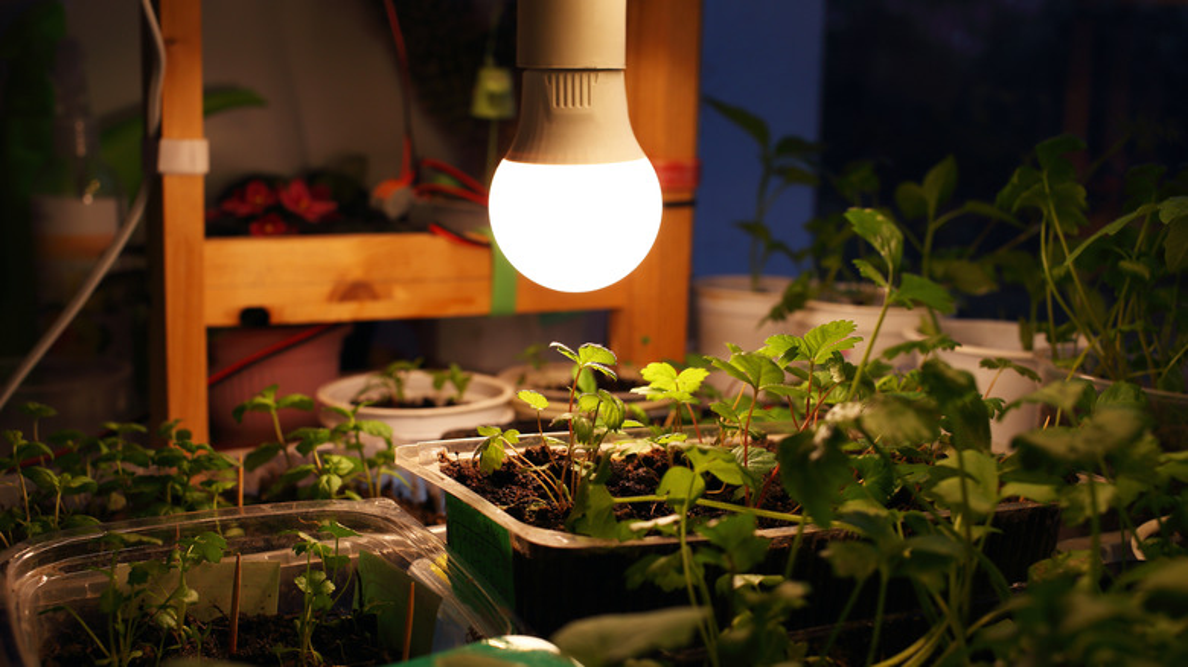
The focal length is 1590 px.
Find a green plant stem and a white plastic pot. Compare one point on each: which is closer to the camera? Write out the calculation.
Green plant stem: at (718, 507), depth ≈ 61.8 cm
White plastic pot: at (424, 421), depth ≈ 86.8 cm
Depths: 61.8 < 86.8
Closer: green plant stem
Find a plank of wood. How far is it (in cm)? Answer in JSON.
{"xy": [366, 279], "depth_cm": 90.7}
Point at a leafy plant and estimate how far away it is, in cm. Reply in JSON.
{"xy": [1111, 267], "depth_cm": 74.2}
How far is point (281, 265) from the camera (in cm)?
88.1
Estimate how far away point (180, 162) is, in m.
0.83
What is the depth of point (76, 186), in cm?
107.9
